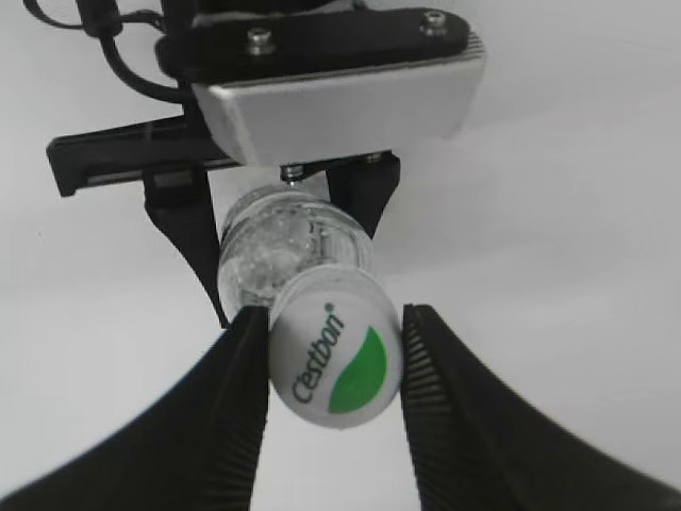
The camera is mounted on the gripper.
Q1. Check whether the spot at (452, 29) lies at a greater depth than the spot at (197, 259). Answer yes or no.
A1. No

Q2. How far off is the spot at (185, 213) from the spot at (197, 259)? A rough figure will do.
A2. 2 cm

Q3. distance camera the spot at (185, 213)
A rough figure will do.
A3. 19 cm

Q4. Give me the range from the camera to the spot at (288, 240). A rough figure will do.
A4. 18 cm

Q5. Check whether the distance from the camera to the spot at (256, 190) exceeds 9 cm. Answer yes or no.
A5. Yes

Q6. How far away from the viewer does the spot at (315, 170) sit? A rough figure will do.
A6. 19 cm

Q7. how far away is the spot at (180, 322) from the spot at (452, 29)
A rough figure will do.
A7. 22 cm

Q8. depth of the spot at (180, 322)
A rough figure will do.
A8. 28 cm

